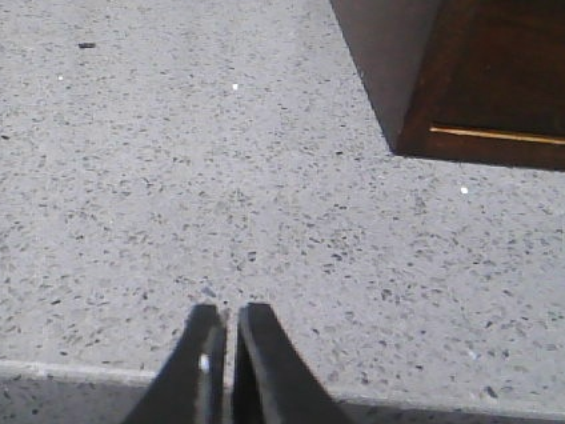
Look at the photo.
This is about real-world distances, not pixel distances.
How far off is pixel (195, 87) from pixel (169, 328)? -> 13.6 cm
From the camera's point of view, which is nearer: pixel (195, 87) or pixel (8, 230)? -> Pixel (8, 230)
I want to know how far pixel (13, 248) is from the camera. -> 19.2 cm
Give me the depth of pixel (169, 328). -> 17.9 cm
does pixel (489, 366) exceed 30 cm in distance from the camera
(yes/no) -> No
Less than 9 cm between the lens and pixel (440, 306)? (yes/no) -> No
